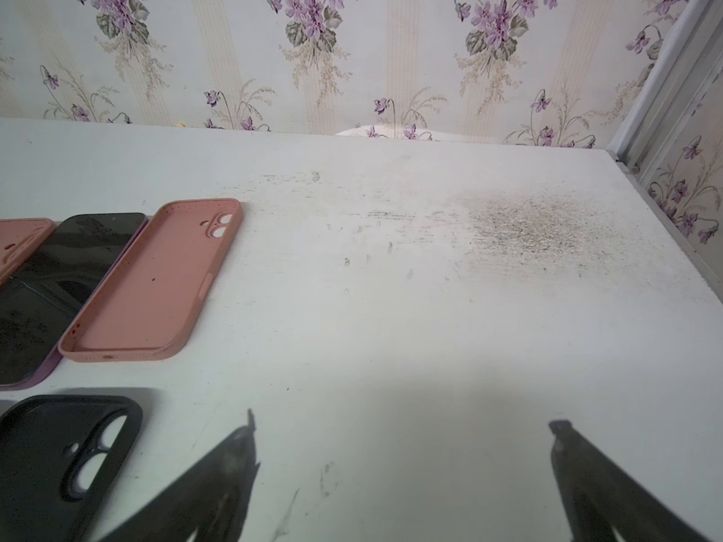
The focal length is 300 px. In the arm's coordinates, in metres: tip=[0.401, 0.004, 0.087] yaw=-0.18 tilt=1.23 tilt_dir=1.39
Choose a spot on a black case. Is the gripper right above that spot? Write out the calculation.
Black case: at (53, 511)
Spot straight below the gripper: (396, 496)
Gap right in the picture ~ -0.160 m
Gap up in the picture ~ -0.008 m
Picture right, in the arm's axes = (cos(yaw), sin(yaw)) = (cos(-0.18), sin(-0.18)) = (0.984, -0.179)
Picture up, in the arm's axes = (-sin(yaw), cos(yaw)) = (0.179, 0.984)
Move = gap right * picture right + gap up * picture up = -0.160 * (0.984, -0.179) + (-0.008) * (0.179, 0.984) = (-0.159, 0.021) m
Goal = tip + move = (0.401, 0.004) + (-0.159, 0.021) = (0.242, 0.025) m
Distance to move = sqrt((-0.159)**2 + 0.021**2) = 0.160 m
Lined up (within 0.02 m)? 0.160 >= 0.02, so no
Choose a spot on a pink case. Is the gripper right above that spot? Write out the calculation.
Pink case: at (138, 317)
Spot straight below the gripper: (396, 496)
Gap right in the picture ~ -0.185 m
Gap up in the picture ~ 0.095 m
Picture right, in the arm's axes = (cos(yaw), sin(yaw)) = (cos(-0.18), sin(-0.18)) = (0.984, -0.179)
Picture up, in the arm's axes = (-sin(yaw), cos(yaw)) = (0.179, 0.984)
Move = gap right * picture right + gap up * picture up = -0.185 * (0.984, -0.179) + 0.095 * (0.179, 0.984) = (-0.165, 0.127) m
Goal = tip + move = (0.401, 0.004) + (-0.165, 0.127) = (0.236, 0.131) m
Distance to move = sqrt((-0.165)**2 + 0.127**2) = 0.208 m
Lined up (within 0.02 m)? 0.208 >= 0.02, so no
